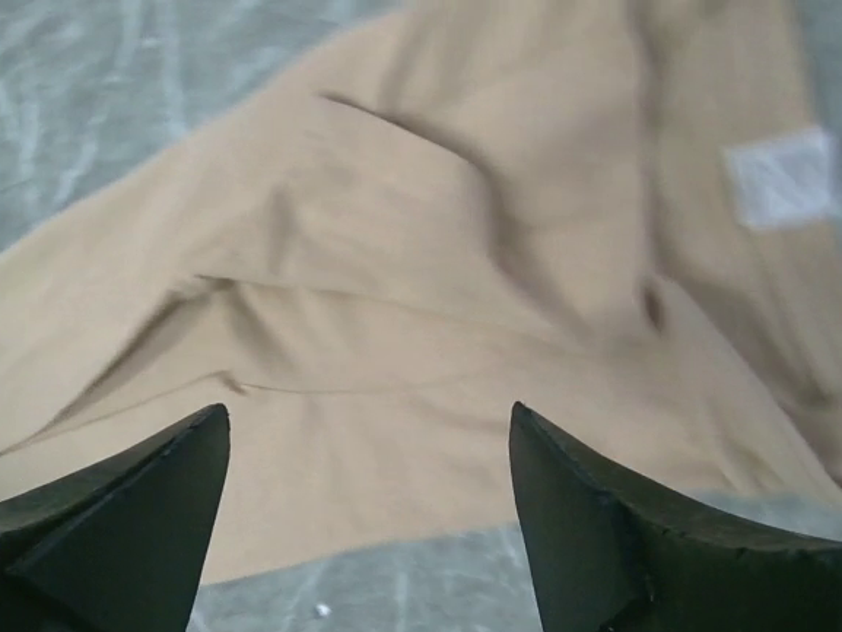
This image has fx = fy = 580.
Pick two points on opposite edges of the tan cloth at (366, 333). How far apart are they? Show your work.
Physical size: about 23.8 cm
Edges: (330, 42), (393, 539)
Apparent size = sqrt((393 - 330)^2 + (539 - 42)^2) = 501 px
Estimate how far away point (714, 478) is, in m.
0.237
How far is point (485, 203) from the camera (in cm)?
24.4
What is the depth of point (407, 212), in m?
0.256
